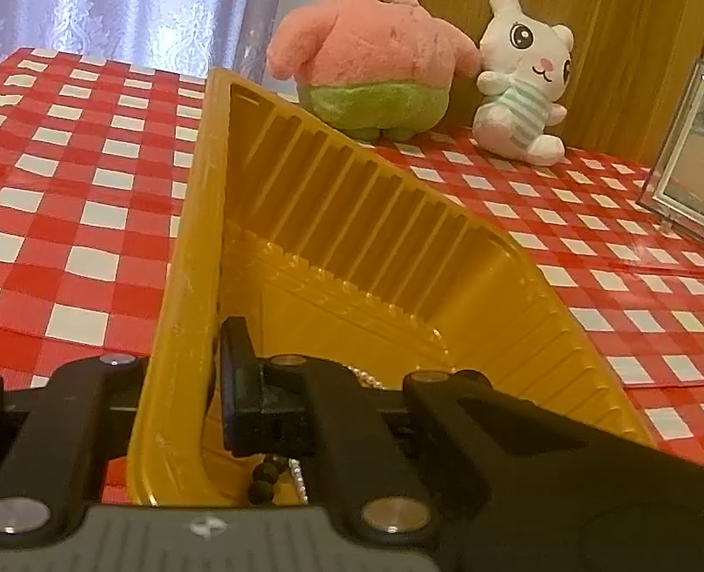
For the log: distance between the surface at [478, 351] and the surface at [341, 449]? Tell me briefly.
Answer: Estimated: 0.277 m.
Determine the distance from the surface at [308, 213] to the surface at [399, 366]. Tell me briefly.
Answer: 0.093 m or so.
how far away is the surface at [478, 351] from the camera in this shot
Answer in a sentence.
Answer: The camera is 0.346 m from the surface at [478, 351].
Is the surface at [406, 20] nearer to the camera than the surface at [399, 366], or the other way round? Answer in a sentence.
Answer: I'd say the surface at [399, 366].
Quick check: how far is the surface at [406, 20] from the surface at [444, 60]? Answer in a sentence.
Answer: The distance is about 0.060 m.
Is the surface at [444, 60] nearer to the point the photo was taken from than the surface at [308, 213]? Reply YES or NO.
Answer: NO.
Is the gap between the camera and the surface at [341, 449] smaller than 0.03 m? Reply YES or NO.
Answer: NO.
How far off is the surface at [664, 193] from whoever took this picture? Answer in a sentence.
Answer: It's about 0.640 m away.
